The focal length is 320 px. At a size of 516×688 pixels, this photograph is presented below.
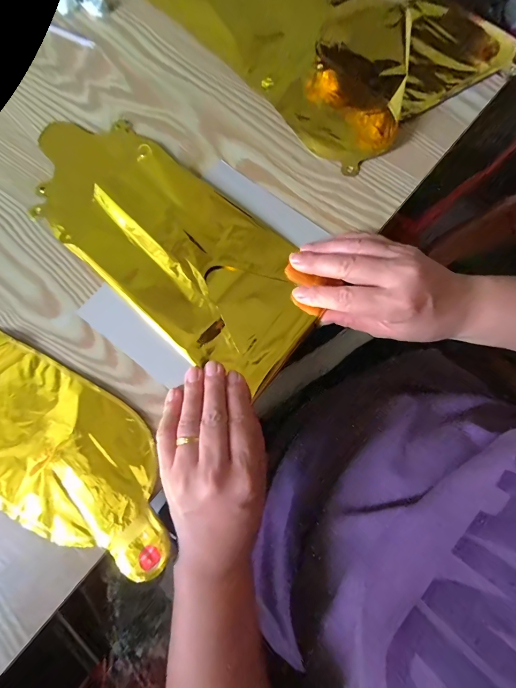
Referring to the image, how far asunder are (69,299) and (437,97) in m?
0.400

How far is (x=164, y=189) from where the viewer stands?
28.9 cm

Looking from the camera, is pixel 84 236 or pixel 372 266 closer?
pixel 372 266

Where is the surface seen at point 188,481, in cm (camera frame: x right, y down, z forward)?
(-4.5, 8.9, 20.5)

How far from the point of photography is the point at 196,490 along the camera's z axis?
202 millimetres

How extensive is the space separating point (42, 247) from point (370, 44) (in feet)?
1.296

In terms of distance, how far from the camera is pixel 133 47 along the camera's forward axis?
0.331 m

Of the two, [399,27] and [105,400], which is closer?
[105,400]

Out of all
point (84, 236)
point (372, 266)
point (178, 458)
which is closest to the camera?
point (178, 458)

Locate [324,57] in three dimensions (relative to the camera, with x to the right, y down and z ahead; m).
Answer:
(0.066, -0.284, 0.316)

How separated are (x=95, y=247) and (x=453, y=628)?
0.346 metres

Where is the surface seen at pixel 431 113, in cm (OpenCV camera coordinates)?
(17.4, -23.1, 31.9)

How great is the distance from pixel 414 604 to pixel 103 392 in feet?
0.801

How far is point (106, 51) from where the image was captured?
32.7 cm

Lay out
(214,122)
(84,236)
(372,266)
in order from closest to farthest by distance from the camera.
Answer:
(372,266)
(84,236)
(214,122)

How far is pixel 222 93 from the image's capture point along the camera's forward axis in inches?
12.45

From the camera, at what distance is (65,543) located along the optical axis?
0.229m

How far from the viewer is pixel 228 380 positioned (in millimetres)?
247

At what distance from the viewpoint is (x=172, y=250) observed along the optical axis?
275 mm

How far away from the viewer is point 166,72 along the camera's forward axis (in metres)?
0.324

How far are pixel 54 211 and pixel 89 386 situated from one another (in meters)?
0.166

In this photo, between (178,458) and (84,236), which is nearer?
(178,458)

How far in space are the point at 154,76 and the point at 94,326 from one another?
0.264m
